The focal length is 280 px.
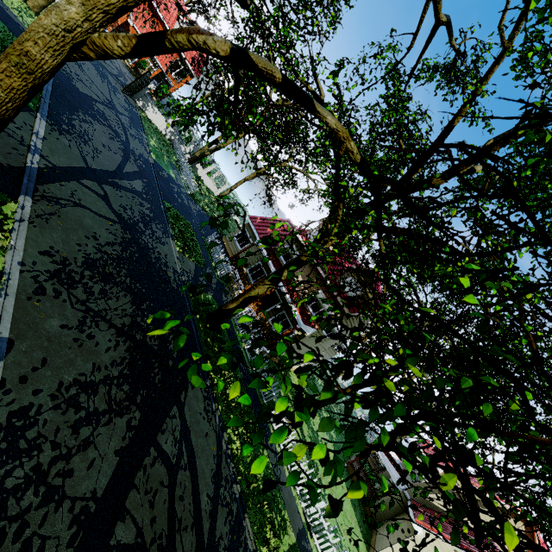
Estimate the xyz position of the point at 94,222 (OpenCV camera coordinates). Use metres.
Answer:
(-6.20, -1.81, 9.42)

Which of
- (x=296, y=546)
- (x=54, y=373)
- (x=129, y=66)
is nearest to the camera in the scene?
(x=54, y=373)

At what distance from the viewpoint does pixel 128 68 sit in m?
31.0

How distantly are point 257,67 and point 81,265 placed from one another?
6818mm

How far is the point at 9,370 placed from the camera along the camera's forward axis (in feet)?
15.8

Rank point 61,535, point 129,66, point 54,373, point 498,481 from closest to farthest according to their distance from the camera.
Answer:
point 498,481 < point 61,535 < point 54,373 < point 129,66

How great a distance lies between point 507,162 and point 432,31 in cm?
530

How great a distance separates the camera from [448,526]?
16.6 m

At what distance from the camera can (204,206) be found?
26547 millimetres

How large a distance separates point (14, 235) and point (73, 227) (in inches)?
83.4

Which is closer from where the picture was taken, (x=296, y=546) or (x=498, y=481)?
(x=498, y=481)

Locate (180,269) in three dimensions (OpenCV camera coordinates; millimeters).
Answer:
(-4832, -328, 13992)

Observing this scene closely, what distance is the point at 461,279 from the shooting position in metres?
2.66

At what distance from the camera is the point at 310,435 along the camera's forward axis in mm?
17984

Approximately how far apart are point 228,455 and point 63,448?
5675mm

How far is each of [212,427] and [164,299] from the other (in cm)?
501

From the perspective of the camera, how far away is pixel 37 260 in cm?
655

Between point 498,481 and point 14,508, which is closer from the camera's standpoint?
point 498,481

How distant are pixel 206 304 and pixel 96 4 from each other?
487cm

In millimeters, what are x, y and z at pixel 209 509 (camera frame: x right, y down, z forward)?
(-1743, 6082, 7195)

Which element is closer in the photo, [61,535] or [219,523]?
[61,535]

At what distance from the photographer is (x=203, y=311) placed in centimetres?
1360

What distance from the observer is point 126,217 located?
1170 cm
